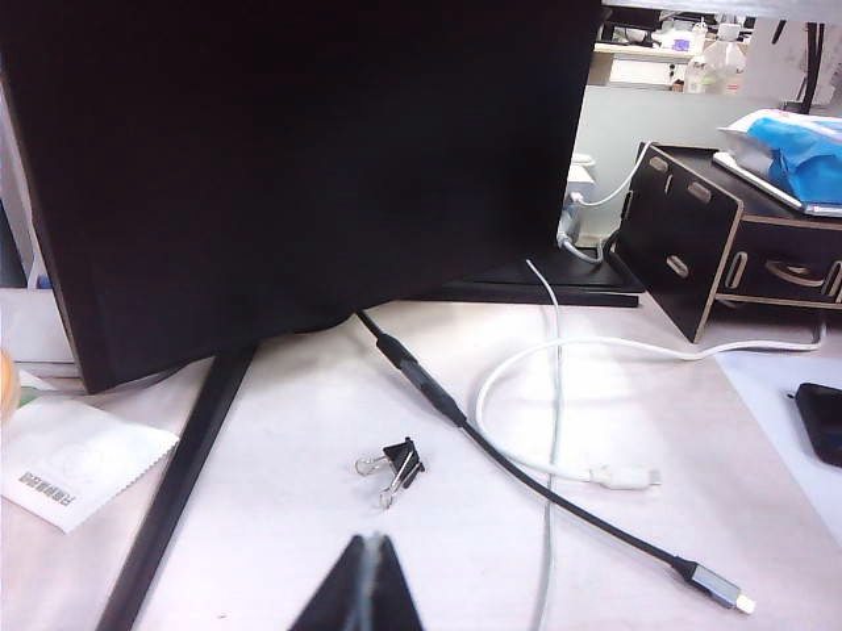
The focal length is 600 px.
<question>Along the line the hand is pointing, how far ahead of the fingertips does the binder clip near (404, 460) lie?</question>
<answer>In the gripper's forward direction, the gap from the tips to the binder clip near (404, 460) measures 17.6cm.</answer>
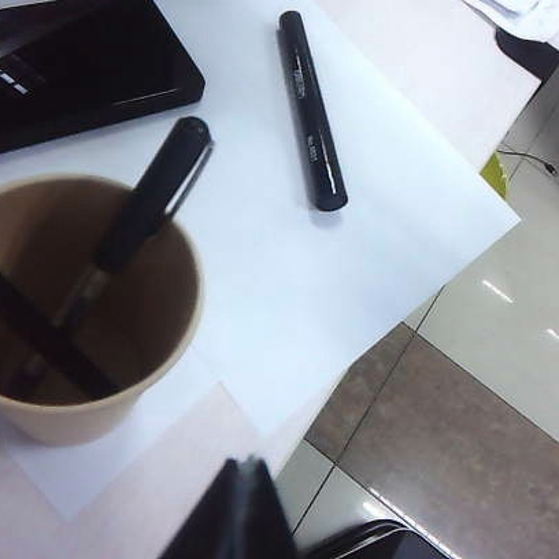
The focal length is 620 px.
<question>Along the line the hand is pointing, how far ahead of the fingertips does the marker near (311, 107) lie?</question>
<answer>In the gripper's forward direction, the gap from the tips to the marker near (311, 107) measures 27.8cm.</answer>
